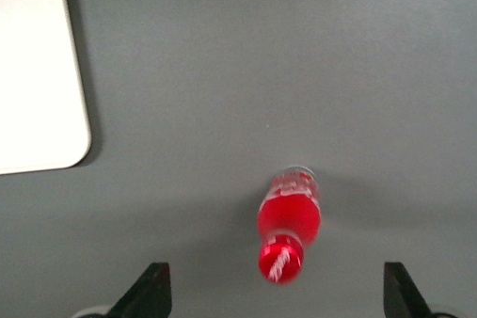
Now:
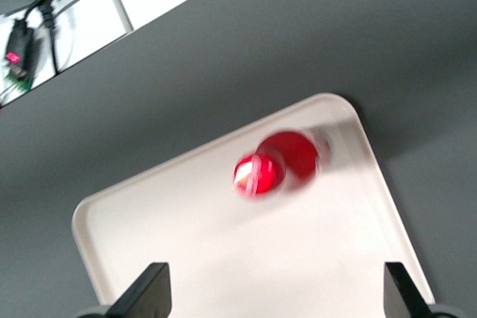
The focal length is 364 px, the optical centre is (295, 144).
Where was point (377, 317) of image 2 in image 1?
[41, 163]
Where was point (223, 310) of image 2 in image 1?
out of view
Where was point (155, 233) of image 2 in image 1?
out of view
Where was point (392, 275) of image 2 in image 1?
on the gripper
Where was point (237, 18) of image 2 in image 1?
out of view
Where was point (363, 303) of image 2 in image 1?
[31, 147]
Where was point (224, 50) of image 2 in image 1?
out of view
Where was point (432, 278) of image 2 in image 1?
[100, 136]
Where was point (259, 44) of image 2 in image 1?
out of view
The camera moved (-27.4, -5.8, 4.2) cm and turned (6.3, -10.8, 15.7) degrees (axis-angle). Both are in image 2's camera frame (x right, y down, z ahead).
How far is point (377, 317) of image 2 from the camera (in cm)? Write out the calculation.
In image 1: (41, 163)
Lens distortion: small
Corrected for the turn = (41, 163) rotated by (-6.3, 10.8, -15.7) degrees = (146, 253)
Shift in x = 146 - 377 = -231 px
Pixels from centre = 146 - 295 = -149 px
Depth = (focal length · move right - pixels from centre · move ahead) / shift = (364 · (-27.4) - (-149) · 4.2) / (-231) = (-9973.6 - (-625.8)) / (-231) = -9347.8 / (-231) = 40.5 cm
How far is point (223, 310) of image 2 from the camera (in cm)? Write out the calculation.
In image 1: out of view, so can't triangulate
Estimated depth ≈ 43.2 cm
